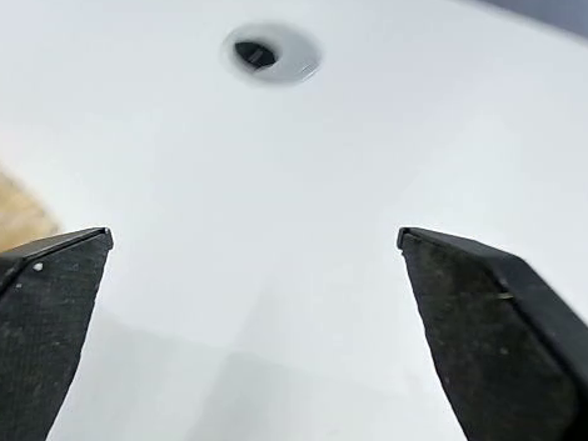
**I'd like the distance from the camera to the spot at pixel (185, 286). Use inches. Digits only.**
5.7

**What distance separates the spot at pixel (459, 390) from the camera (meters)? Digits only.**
0.076

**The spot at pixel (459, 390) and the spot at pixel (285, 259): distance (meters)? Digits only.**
0.092

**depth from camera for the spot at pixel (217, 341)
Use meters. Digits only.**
0.136

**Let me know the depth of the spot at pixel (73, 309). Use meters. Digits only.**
0.077

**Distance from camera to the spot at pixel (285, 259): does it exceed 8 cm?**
Yes.

